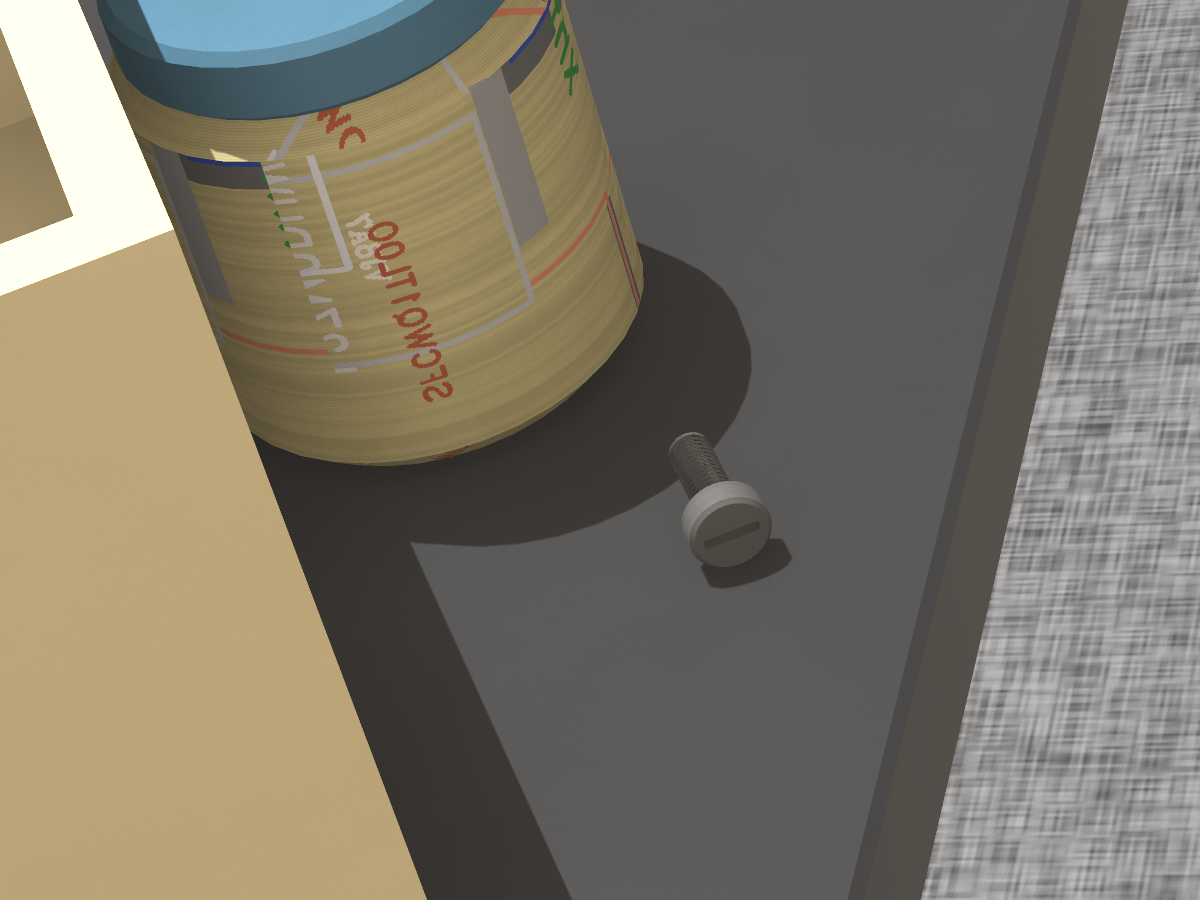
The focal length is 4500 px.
Not the pixel distance, the real one: how far is the surface at <807, 745> from the surface at <10, 449>, in centimetres? Digits only.
25.2
Not the pixel distance, the real one: how far is the surface at <533, 189> from the bolt at <717, 506>, in centimetres? Digits only.
7.0
Not the pixel distance, the real one: how far is the surface at <167, 118> from the surface at <895, 387>, in centimetres? Digits only.
14.1
Not the pixel distance, the real one: how far is the surface at <915, 41> from the surface at <85, 321>, in centimetres? Digits only.
40.7
Do you think the surface at <915, 41> or the surface at <807, 745> is closer to the camera?
surface at <807, 745>
How much extra depth does the bolt at <717, 506> have over the surface at <10, 449>, in centimetres? Digits only.
25.4
Which is nearer in depth, the surface at <85, 321> or the surface at <533, 189>?
surface at <85, 321>
